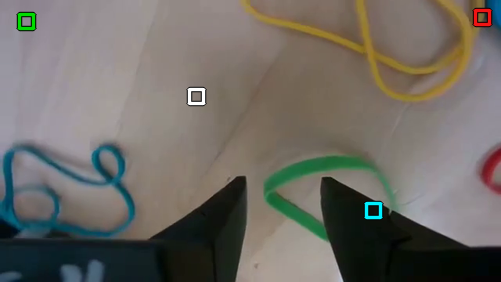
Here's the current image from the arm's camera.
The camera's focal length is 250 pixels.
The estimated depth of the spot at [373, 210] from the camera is 3 inches.
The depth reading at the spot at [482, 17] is 3 inches.
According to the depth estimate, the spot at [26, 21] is 4 inches from the camera.
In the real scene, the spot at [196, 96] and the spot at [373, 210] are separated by 3 inches, point to point.
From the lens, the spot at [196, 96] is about 4 inches away.
